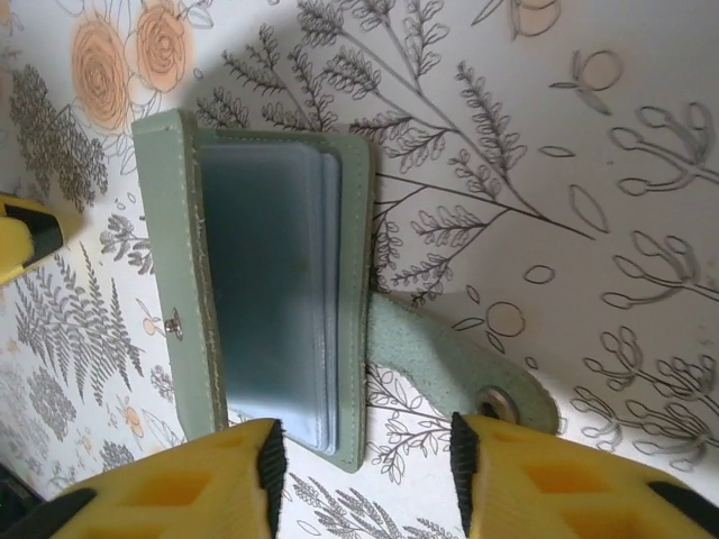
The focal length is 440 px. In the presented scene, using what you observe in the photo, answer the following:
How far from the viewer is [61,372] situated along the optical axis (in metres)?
0.271

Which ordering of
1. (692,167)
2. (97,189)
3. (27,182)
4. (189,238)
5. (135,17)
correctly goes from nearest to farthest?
(692,167) < (189,238) < (135,17) < (97,189) < (27,182)

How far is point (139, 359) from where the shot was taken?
0.210 metres

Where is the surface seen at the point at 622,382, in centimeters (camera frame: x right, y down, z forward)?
(5.6, 2.4, 9.3)

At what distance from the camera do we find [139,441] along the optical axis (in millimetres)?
234

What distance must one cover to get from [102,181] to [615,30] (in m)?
0.191

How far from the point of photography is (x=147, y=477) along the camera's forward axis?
67 millimetres

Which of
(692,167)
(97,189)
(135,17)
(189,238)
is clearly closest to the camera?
(692,167)

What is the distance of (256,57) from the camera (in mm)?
124

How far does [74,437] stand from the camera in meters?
0.289

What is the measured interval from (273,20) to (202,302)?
78mm

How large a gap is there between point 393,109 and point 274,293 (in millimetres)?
62

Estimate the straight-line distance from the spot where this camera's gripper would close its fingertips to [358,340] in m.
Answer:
0.034

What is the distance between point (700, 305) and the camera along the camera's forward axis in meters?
0.082

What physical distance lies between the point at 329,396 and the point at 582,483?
0.080m

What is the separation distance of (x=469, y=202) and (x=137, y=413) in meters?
0.210

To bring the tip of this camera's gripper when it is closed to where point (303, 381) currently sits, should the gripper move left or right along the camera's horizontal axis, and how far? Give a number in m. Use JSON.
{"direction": "left", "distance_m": 0.020}

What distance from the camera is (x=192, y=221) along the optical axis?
10.6cm

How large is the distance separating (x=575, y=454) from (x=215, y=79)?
0.136 metres

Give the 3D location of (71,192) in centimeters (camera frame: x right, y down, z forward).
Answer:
(-13.7, -3.6, 20.4)

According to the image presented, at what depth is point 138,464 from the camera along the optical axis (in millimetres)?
70

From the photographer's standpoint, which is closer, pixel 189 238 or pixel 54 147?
pixel 189 238

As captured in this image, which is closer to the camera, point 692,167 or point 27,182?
point 692,167

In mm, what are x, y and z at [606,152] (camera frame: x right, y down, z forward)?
(47, -23, 84)

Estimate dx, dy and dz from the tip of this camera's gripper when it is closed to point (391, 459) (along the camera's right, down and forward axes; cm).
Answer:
(0.8, 2.4, 4.3)

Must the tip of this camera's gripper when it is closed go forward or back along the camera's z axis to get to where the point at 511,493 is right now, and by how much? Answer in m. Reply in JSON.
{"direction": "back", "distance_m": 0.033}

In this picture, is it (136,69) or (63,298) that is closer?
(136,69)
